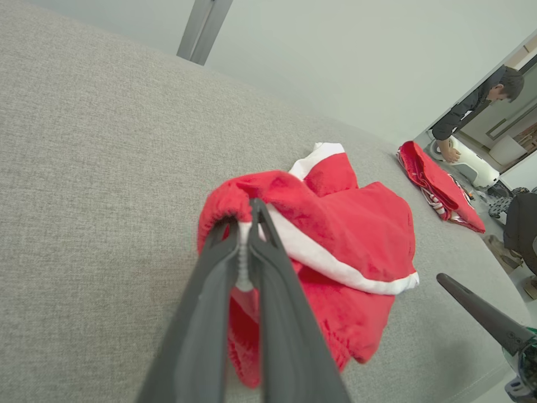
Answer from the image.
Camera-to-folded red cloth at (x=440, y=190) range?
~48.6 cm
